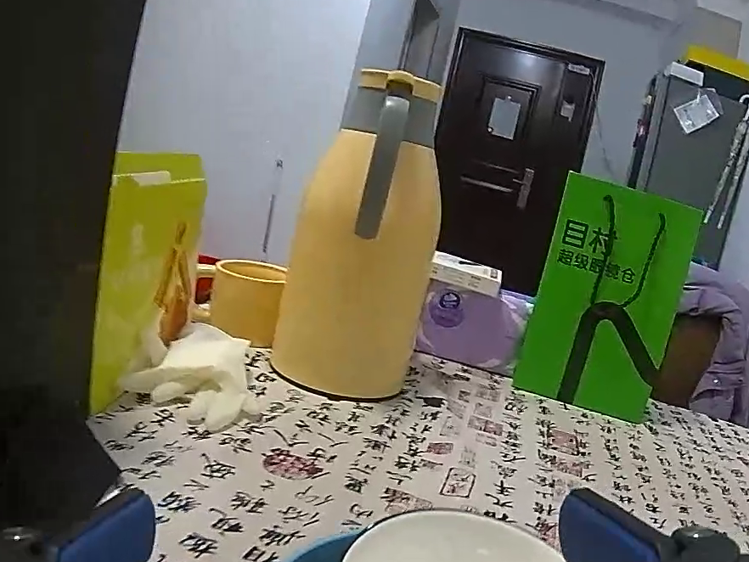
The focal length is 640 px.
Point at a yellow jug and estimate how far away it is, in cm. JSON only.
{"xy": [363, 266], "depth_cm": 57.8}
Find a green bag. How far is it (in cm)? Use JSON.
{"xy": [609, 300], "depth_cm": 71.6}
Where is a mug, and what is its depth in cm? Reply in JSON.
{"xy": [248, 300], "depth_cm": 69.1}
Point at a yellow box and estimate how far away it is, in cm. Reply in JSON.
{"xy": [146, 275], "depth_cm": 50.6}
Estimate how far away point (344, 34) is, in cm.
274.5
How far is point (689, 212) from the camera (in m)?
0.672
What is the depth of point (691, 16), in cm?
327.2
